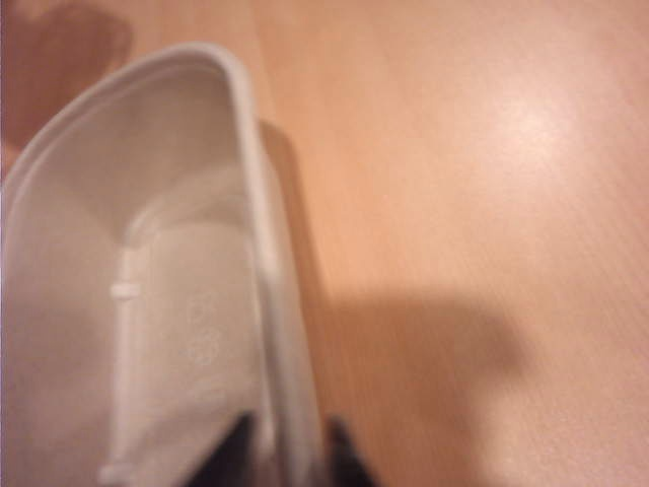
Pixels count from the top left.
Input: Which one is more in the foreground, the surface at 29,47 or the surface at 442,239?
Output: the surface at 442,239
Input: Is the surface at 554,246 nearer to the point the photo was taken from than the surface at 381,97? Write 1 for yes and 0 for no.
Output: 1
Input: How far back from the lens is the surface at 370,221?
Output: 18.0 cm
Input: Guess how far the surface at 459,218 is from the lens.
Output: 16.8 cm
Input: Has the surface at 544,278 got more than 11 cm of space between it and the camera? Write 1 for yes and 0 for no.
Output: 1
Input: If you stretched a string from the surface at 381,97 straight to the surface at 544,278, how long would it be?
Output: 10.4 cm
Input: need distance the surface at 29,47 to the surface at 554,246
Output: 36.4 cm
